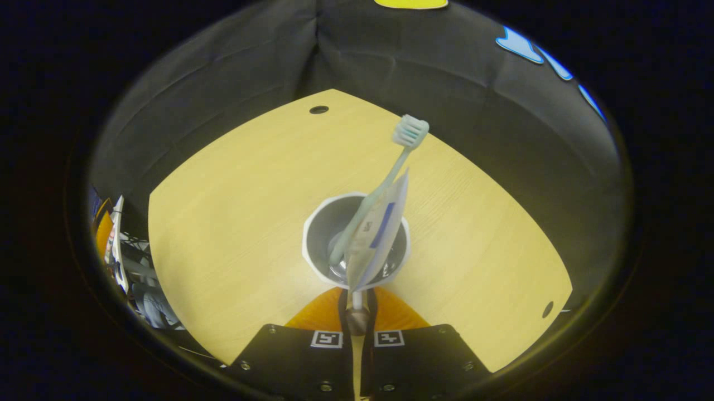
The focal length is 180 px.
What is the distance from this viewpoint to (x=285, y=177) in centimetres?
29.4

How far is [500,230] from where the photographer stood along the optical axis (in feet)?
0.835

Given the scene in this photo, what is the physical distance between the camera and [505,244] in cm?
23.9

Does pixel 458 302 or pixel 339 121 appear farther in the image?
pixel 339 121

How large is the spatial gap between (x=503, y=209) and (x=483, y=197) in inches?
2.31

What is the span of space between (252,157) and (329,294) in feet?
1.108

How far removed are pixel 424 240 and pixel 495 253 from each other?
14.4cm

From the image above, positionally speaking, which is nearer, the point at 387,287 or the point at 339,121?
the point at 387,287

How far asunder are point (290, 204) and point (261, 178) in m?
0.091

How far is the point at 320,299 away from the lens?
0.362 feet

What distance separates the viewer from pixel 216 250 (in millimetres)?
217

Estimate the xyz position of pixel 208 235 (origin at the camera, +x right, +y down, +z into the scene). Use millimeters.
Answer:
(-260, 60, 228)

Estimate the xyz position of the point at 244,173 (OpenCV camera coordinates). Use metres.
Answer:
(-0.223, -0.070, 0.295)

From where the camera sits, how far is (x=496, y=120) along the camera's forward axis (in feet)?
0.844

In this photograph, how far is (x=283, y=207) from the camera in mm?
264

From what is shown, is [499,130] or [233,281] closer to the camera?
[233,281]

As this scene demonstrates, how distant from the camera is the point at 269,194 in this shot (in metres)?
0.274

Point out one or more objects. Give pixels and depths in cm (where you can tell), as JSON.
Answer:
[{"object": "cup", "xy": [313, 222], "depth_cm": 13.0}, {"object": "toothbrush", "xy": [413, 135]}]
